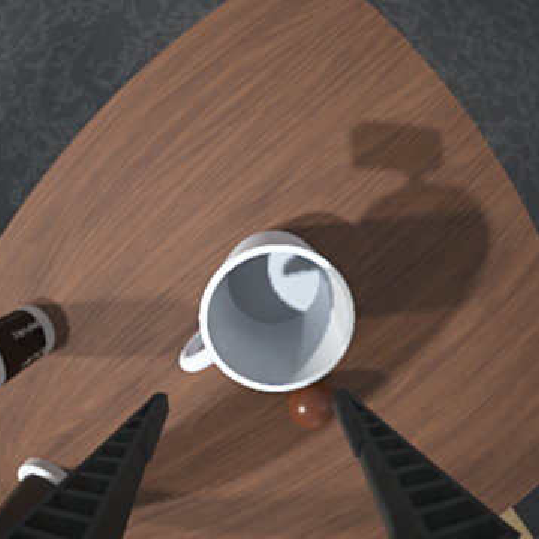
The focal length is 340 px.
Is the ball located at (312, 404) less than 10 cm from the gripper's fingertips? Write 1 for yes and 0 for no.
0
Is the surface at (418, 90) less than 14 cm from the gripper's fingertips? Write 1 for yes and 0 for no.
0
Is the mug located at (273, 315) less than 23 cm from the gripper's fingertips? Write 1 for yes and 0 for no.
1
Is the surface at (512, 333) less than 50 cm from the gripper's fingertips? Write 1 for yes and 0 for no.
1
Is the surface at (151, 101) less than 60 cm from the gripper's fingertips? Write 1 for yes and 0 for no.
1
